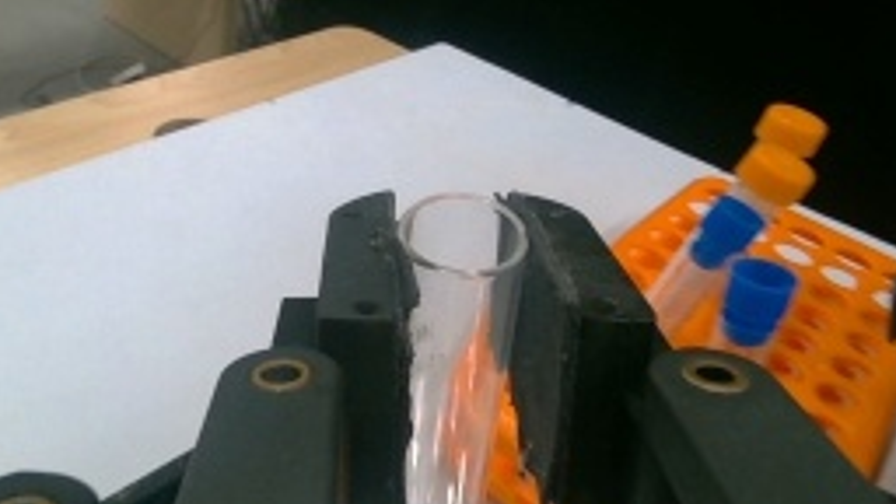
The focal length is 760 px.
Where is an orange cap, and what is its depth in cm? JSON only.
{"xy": [778, 176], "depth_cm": 24.2}
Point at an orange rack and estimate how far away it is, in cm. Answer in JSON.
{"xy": [834, 362], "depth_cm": 30.1}
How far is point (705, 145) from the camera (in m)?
1.102
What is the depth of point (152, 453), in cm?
27.3
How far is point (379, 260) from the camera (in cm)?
8.9
